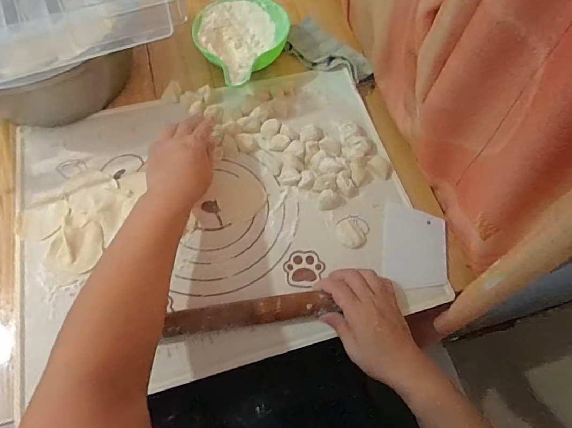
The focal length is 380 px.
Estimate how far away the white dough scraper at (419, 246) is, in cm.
49.2
